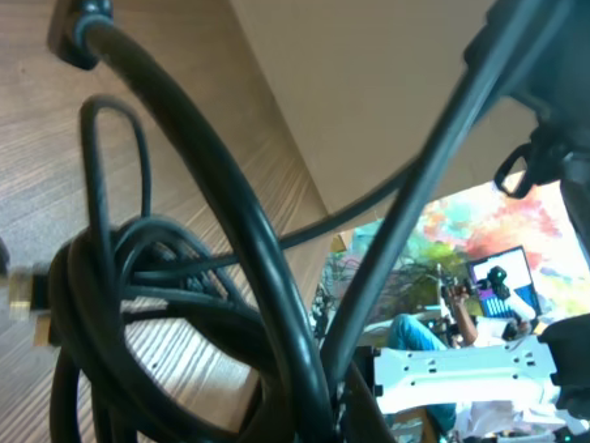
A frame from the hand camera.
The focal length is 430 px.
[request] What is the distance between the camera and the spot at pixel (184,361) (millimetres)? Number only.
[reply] 461
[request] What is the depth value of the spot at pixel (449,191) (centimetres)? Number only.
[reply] 89.6
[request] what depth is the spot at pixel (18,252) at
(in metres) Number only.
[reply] 0.343
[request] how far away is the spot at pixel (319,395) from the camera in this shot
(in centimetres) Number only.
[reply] 7.1
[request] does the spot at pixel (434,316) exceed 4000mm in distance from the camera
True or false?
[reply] false
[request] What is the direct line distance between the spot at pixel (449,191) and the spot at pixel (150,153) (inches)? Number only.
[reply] 24.9
